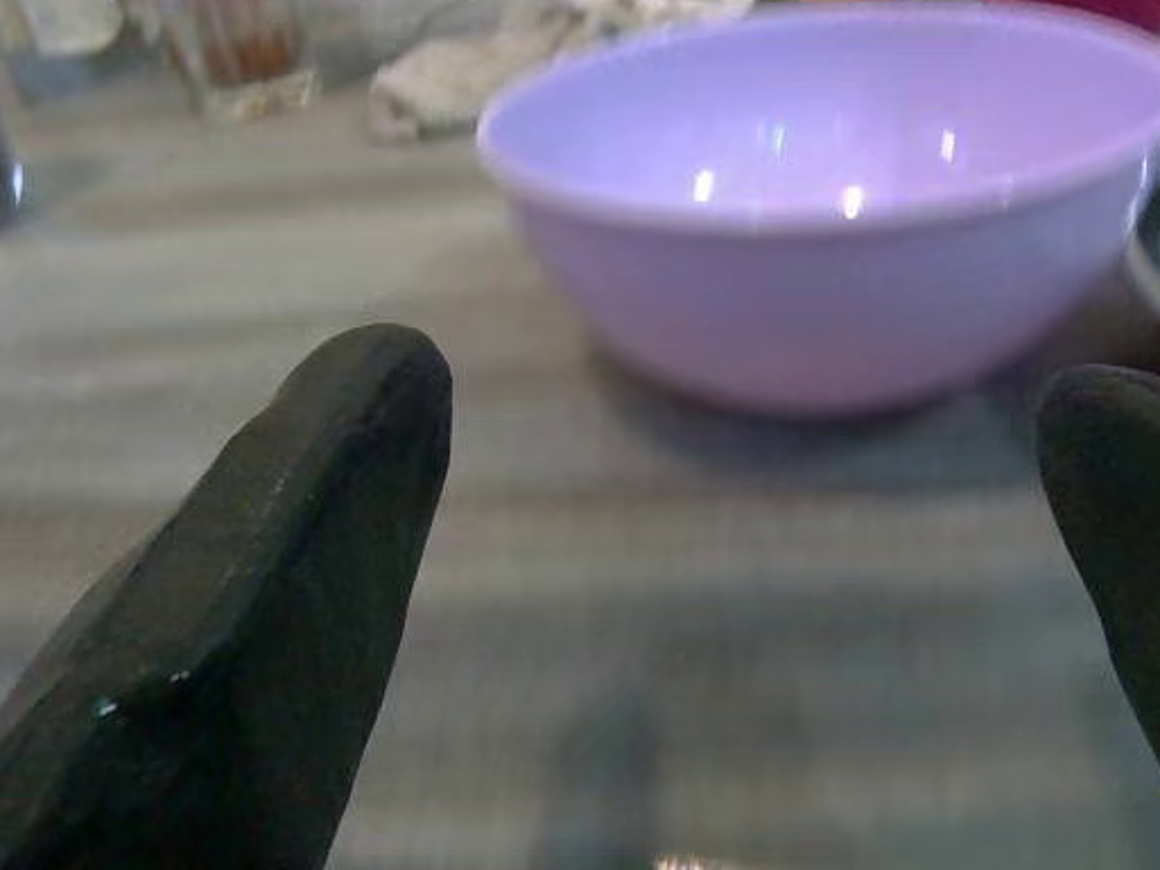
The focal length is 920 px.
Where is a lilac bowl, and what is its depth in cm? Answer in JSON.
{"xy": [767, 249], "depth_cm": 13.5}
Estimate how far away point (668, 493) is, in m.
0.177
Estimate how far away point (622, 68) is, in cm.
23.4
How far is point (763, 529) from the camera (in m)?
0.166
